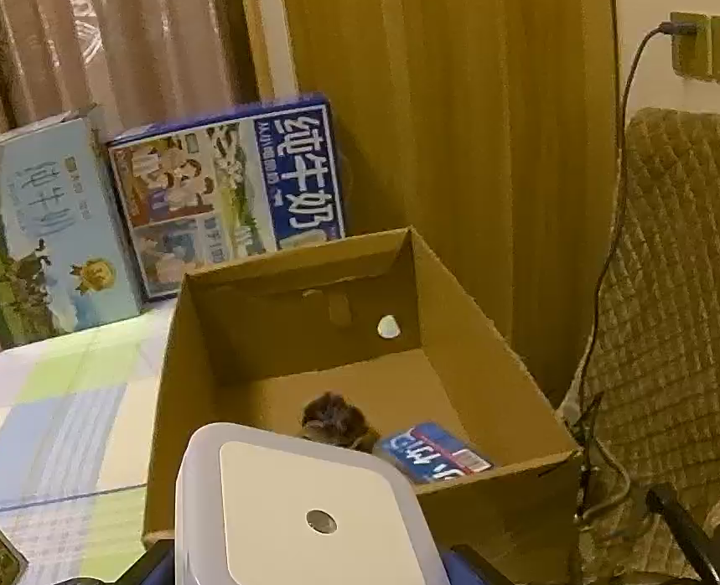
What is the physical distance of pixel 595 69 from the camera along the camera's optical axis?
89.9 centimetres

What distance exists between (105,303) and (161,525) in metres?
0.534

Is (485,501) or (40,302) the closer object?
(485,501)

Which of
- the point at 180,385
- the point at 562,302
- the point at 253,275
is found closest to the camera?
the point at 180,385

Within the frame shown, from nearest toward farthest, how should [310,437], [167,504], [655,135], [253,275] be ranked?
[167,504]
[310,437]
[253,275]
[655,135]

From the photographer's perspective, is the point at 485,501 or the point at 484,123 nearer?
the point at 485,501

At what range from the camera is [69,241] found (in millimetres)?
715

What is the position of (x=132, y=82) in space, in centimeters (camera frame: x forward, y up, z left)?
(149.6, 56.4, 56.9)

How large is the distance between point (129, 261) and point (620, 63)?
787 millimetres

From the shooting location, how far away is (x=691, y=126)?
0.711m

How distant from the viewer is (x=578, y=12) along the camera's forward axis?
0.856 metres

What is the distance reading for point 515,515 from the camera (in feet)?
0.937

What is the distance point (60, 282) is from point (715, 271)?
81.3cm

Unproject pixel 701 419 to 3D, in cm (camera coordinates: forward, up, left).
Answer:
(70.7, -14.3, -44.0)

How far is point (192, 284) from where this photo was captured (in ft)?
1.796

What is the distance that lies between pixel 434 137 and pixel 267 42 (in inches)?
15.90

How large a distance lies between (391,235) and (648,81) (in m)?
0.560

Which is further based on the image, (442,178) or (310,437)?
(442,178)

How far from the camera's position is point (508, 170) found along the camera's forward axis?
0.936 meters

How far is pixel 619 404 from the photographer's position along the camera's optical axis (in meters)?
0.902

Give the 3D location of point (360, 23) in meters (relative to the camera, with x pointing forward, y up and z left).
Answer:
(0.802, 0.370, -0.005)

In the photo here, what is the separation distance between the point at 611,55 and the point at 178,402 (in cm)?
84.3

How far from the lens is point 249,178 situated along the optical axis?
76.1 cm
